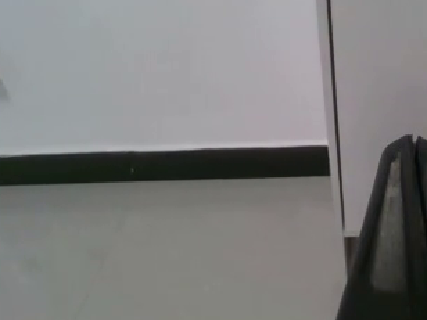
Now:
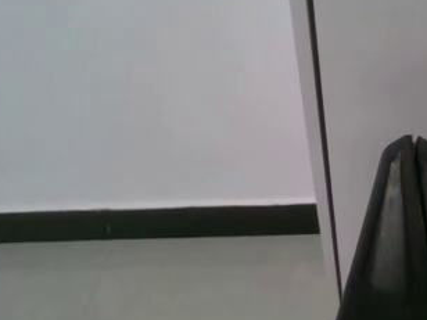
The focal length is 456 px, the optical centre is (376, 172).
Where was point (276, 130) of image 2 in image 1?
[284, 75]
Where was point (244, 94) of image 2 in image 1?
[258, 42]
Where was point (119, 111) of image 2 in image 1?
[150, 57]
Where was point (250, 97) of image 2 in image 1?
[262, 44]
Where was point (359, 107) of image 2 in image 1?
[362, 8]
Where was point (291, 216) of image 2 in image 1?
[300, 159]
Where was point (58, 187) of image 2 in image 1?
[91, 130]
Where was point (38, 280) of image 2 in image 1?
[71, 213]
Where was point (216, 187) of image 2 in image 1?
[230, 130]
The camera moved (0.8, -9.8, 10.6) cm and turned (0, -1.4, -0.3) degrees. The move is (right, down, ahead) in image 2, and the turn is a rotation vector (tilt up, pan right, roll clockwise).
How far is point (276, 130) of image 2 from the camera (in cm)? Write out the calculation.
Same point in image 1: (284, 75)
Lens distortion: small
With the camera's turn undone = (284, 75) rotated by (0, 1.4, 0.3) degrees = (296, 75)
Disparity in y = 75 - 130 = -55 px
Pixels from centre = 75 - 172 = -97 px
Depth = (focal length · move down - pixels from centre · move ahead) / disparity = (456 · (-9.8) - (-97) · 10.6) / (-55) = (-4468.8 - (-1028.2)) / (-55) = -3440.6 / (-55) = 62.6 cm
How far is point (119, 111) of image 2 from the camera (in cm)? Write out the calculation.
Same point in image 1: (150, 57)
Lens distortion: small
With the camera's turn undone = (150, 57) rotated by (0, 1.4, 0.3) degrees = (164, 57)
Disparity in y = 57 - 111 = -54 px
Pixels from centre = 57 - 172 = -115 px
Depth = (focal length · move down - pixels from centre · move ahead) / disparity = (456 · (-9.8) - (-115) · 10.6) / (-54) = (-4468.8 - (-1219)) / (-54) = -3249.8 / (-54) = 60.2 cm
